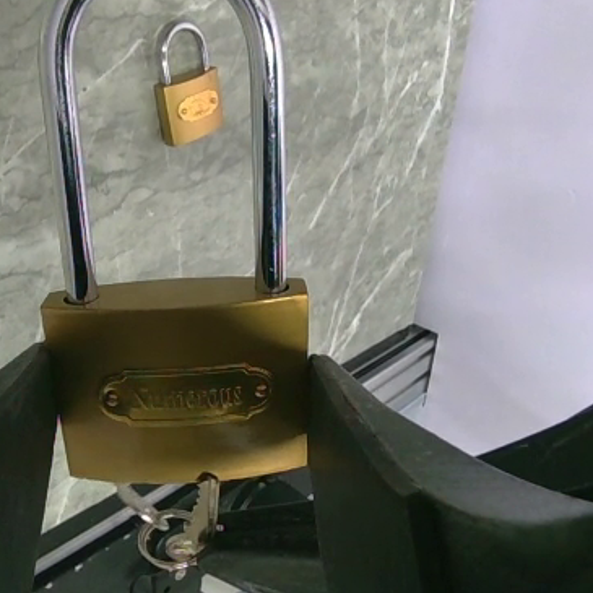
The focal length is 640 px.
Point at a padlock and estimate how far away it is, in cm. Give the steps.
Location: (189, 98)
Edge pixels: (178, 20), (194, 140)
Span in pixels = √((194 - 178)² + (140 - 20)²) = 121 px
Real span ≈ 5.9 cm
Distance from the camera = focal length × real span / span in pixels = 640 × 5.9 / 121 = 31.2 cm
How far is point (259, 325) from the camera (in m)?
0.133
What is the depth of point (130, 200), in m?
0.329
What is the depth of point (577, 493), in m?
0.143
